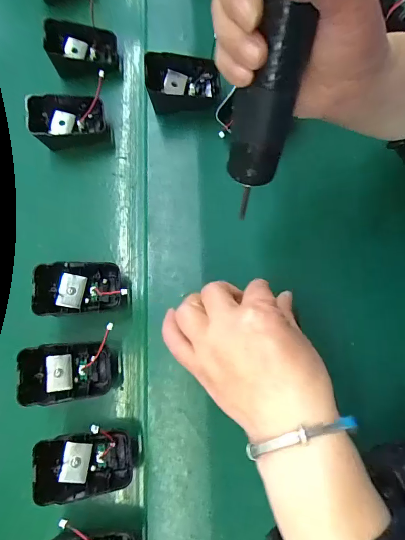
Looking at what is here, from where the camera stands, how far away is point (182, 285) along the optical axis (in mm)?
310

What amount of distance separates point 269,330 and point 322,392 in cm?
4.3

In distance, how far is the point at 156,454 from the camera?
280 mm

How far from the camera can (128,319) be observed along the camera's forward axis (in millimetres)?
317

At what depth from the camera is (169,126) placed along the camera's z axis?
0.34 meters

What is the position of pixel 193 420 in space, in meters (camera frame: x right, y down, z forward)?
(-0.007, 0.121, 0.283)

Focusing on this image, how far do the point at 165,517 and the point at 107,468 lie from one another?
0.189 ft

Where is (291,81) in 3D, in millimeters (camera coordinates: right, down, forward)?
(46, -96, 179)

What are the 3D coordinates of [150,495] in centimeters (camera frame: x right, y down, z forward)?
(-4.0, 17.5, 27.3)

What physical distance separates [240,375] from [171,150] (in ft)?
0.74

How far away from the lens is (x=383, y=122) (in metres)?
0.23

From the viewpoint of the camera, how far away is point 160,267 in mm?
315

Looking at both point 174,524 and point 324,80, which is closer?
point 324,80

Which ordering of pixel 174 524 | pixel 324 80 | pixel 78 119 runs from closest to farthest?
pixel 324 80
pixel 174 524
pixel 78 119

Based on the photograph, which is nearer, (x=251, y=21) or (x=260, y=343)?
(x=251, y=21)

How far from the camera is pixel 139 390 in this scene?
299 millimetres

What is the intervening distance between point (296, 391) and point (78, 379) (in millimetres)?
188

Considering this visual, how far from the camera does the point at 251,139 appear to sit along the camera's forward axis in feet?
0.67

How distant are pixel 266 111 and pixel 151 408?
23.4cm

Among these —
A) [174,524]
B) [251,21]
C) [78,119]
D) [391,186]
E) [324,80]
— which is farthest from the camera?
[78,119]

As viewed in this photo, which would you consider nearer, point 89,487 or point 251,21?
point 251,21

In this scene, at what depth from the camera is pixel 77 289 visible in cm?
30.3

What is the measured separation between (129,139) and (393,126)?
0.23m
